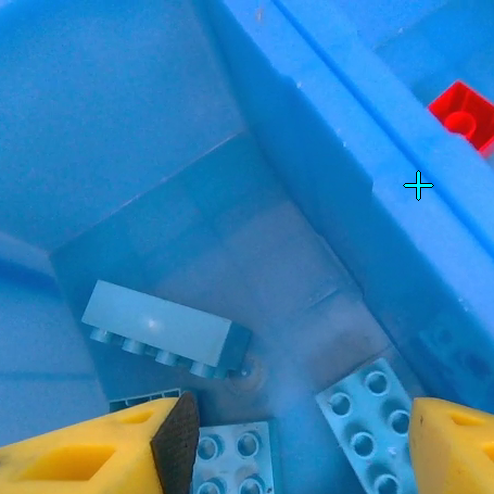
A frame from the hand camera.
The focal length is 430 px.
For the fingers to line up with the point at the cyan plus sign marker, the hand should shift 1.0 inches to the right.
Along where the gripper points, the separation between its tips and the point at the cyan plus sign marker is 0.7 inches.
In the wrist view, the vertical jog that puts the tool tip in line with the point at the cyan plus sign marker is 1.9 inches up.
